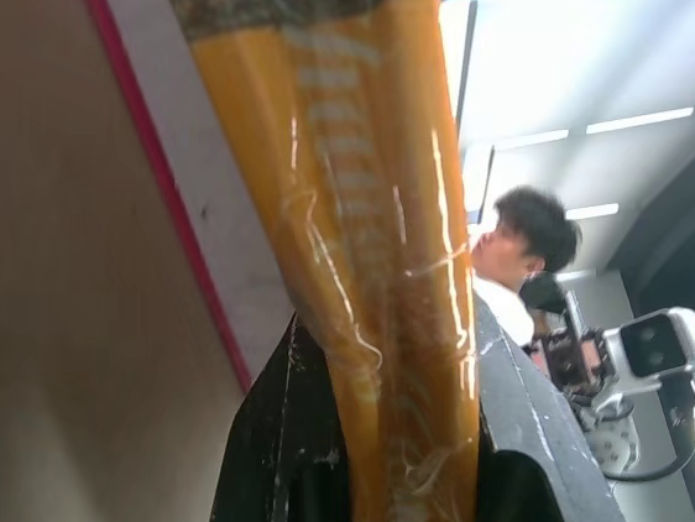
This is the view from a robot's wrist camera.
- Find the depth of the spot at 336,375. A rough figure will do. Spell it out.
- Six centimetres
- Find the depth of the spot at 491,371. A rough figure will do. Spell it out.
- Seven centimetres
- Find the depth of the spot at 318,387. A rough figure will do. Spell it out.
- Six centimetres
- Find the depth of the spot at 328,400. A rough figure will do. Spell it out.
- Six centimetres
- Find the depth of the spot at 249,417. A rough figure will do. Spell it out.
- Seven centimetres
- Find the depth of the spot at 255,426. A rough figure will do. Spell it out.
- Six centimetres
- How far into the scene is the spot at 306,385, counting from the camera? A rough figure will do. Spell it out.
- Six centimetres
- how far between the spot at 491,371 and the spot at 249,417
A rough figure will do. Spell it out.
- Three centimetres
